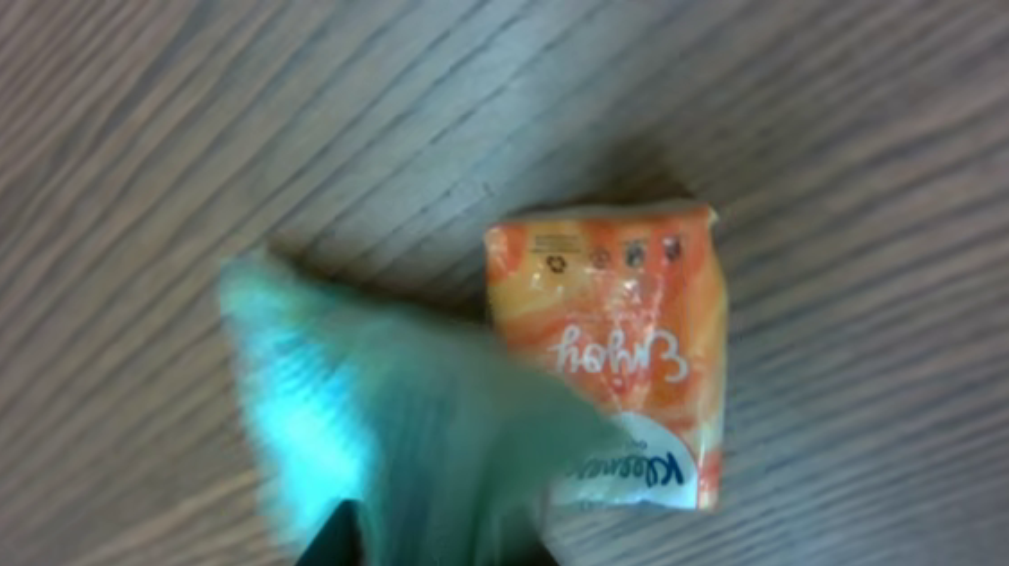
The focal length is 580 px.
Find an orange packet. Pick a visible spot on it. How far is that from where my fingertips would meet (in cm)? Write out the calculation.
Where the fingertips would meet: at (443, 533), depth ≈ 9.5 cm
Orange packet: at (603, 274), depth ≈ 13.0 cm
Ahead = object depth − fingertip depth = 13.0 − 9.5 = 3.5 cm
Right of the fingertips ≈ 3.6 cm
Down from the fingertips ≈ -4.5 cm
Total distance = √(ahead² + right² + down²) = √(3.5² + 3.6² + (-4.5)²) = 6.7 cm
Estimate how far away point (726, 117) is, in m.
0.139
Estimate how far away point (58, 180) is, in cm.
18.0
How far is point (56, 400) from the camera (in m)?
0.207
